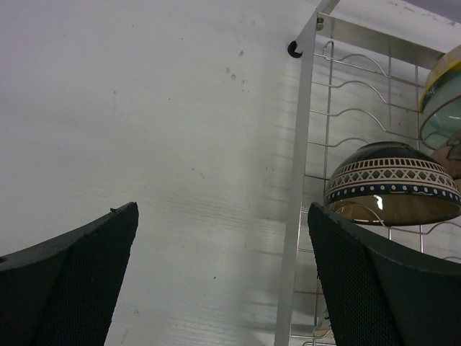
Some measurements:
[request] Is the fingertip distance to the patterned bowl seen at (390, 182) shorter than 0.3 m?
[reply] yes
[request] How distant is the rack seen at (382, 50) from the gripper fingertips? Answer in meters. Leave out the unit.
[reply] 0.340
